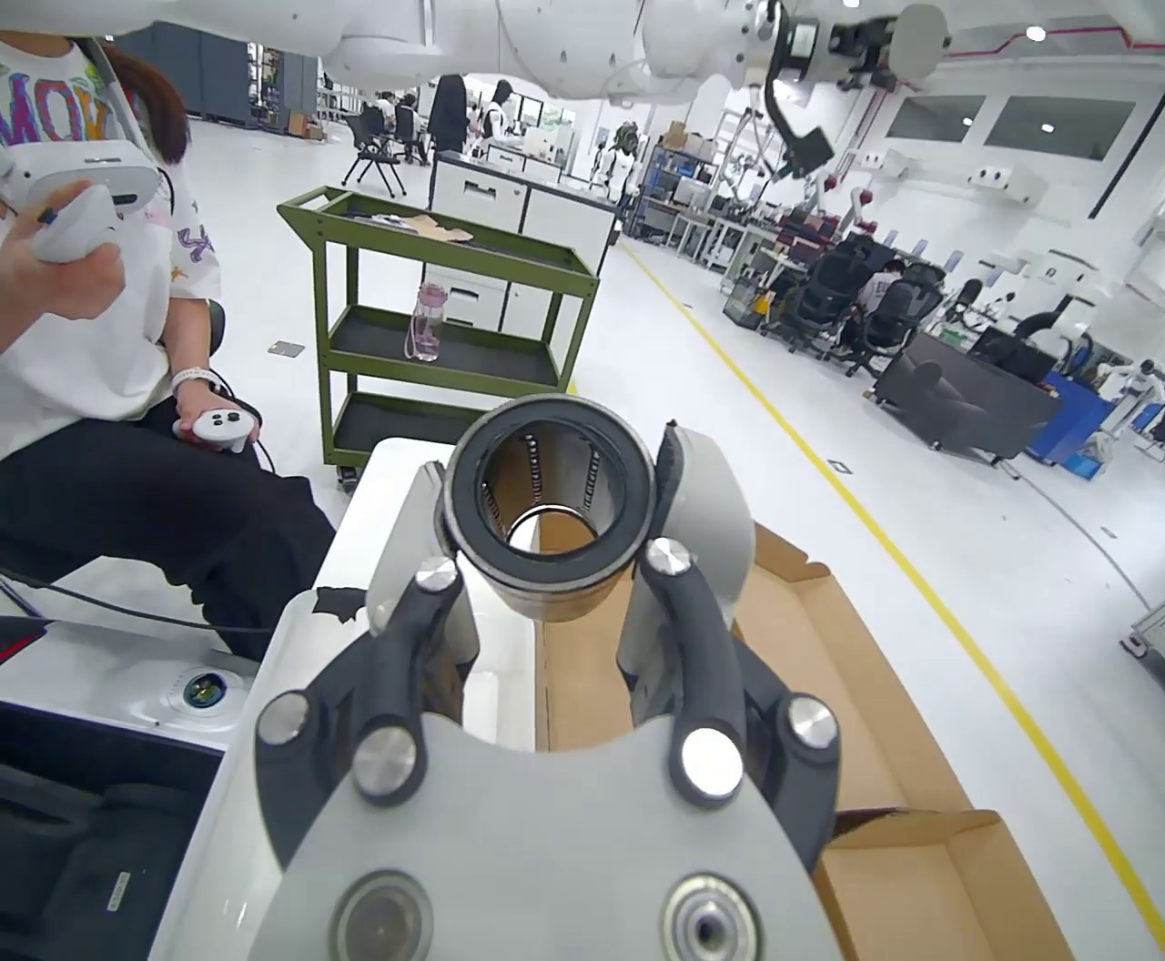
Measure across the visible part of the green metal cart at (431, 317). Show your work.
Real size: about 70.3 cm
Edge pixels: (316, 339), (597, 286)
Size in pixels = sqrt((597 - 316)^2 + (339 - 286)^2) = 286 px
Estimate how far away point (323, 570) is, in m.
0.474
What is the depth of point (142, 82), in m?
0.462
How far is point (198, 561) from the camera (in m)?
0.464
